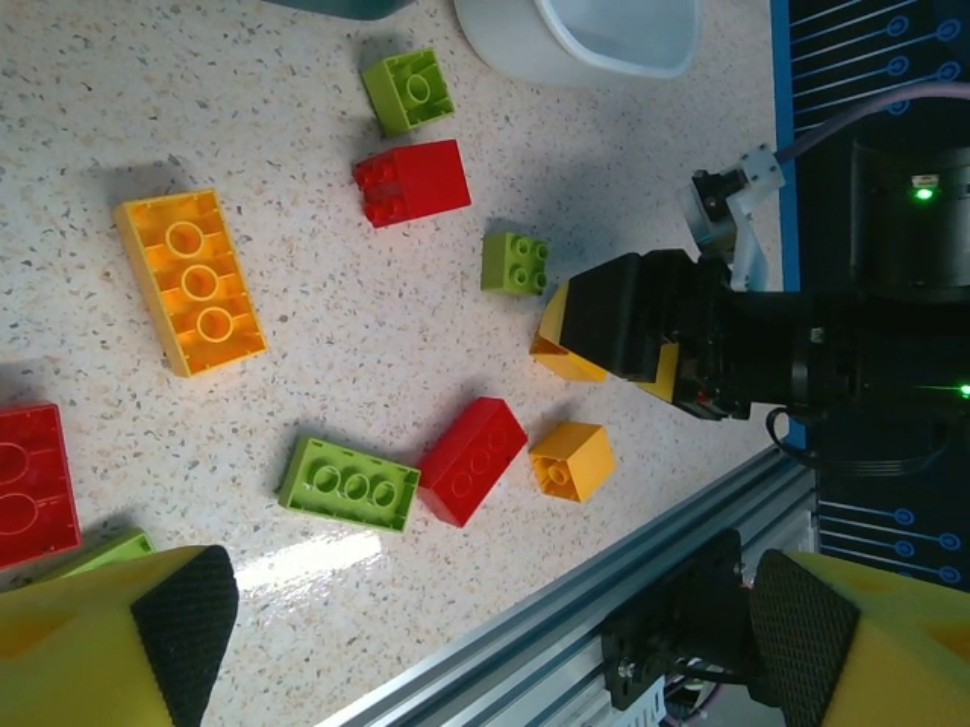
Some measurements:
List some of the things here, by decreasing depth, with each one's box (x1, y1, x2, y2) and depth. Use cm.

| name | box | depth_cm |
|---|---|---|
| orange toy brick | [530, 421, 615, 501] | 34.4 |
| green toy brick | [480, 232, 549, 295] | 32.5 |
| red toy brick | [418, 397, 527, 527] | 30.5 |
| white plastic container | [455, 0, 700, 86] | 27.7 |
| green toy brick | [362, 48, 455, 136] | 27.4 |
| green toy brick | [279, 436, 420, 532] | 26.4 |
| red toy brick | [353, 139, 471, 227] | 26.3 |
| orange toy brick | [115, 189, 267, 377] | 21.1 |
| red toy brick | [0, 404, 80, 568] | 18.3 |

